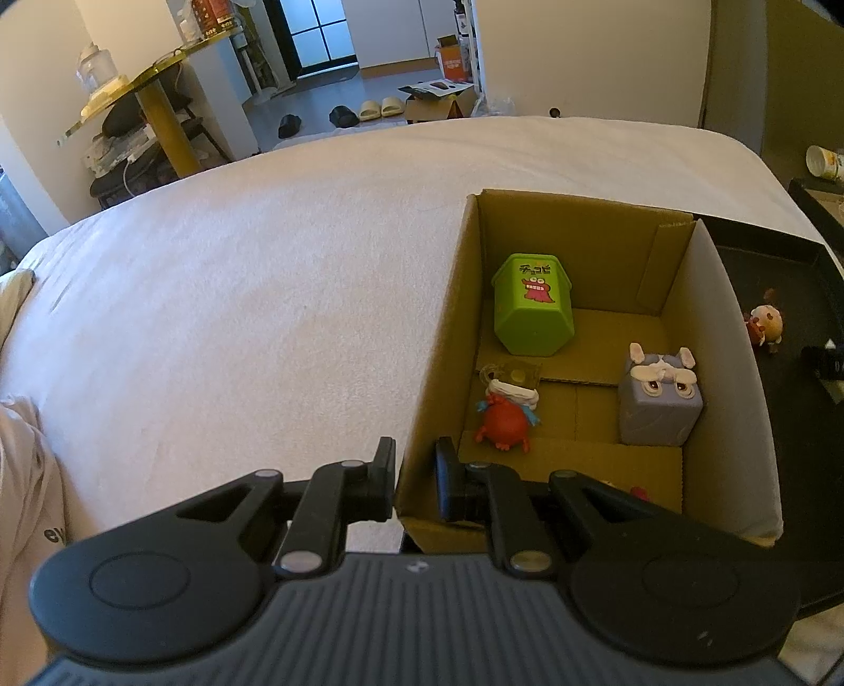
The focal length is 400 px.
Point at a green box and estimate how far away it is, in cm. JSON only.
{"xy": [534, 322], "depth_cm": 22.5}
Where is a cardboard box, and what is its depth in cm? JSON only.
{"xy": [646, 272], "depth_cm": 23.2}
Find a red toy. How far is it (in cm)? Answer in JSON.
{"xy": [505, 427], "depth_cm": 20.3}
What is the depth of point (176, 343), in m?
0.343
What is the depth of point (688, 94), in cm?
100.8
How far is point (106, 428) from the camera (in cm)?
29.8
